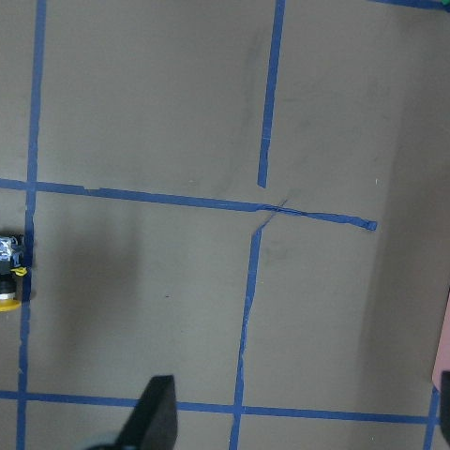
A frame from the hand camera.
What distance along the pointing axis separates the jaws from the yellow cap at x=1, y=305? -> 0.280 metres
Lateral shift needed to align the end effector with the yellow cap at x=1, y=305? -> 0.295 metres left
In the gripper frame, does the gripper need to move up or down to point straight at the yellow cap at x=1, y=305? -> down
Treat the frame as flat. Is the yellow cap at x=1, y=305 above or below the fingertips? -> above
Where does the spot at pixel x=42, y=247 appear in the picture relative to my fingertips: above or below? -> above
